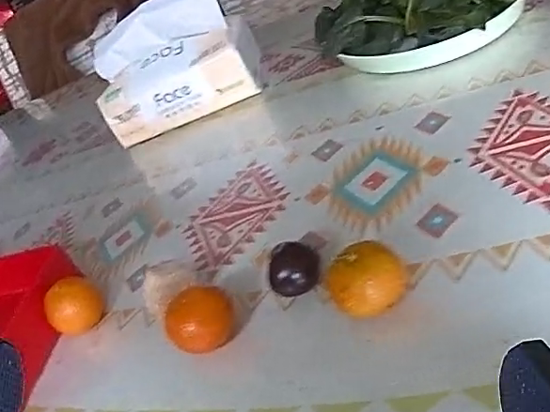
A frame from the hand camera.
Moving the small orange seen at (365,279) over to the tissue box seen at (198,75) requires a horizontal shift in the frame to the left.
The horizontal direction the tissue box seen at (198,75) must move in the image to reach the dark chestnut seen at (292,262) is right.
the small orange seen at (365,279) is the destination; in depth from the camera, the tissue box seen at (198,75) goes closer
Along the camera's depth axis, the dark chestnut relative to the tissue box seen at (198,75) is closer.
